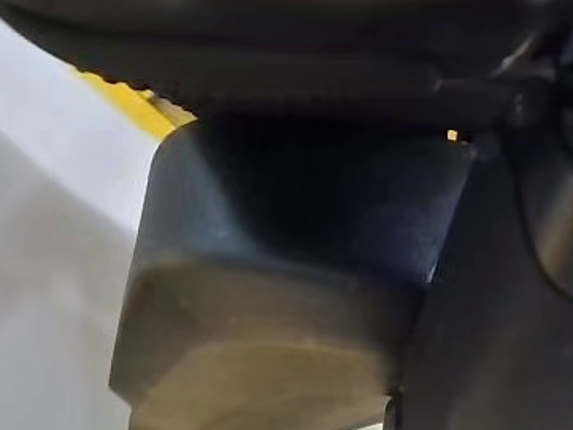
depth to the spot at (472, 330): 6 cm
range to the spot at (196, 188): 9 cm
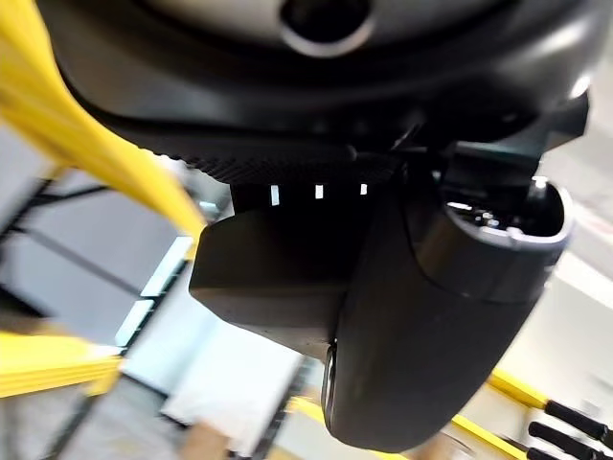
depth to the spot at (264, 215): 10 cm
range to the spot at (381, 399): 8 cm
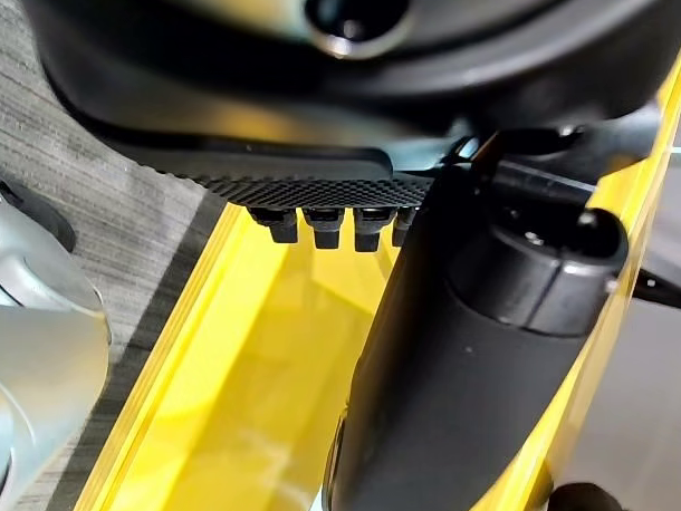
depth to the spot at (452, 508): 8 cm
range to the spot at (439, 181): 6 cm
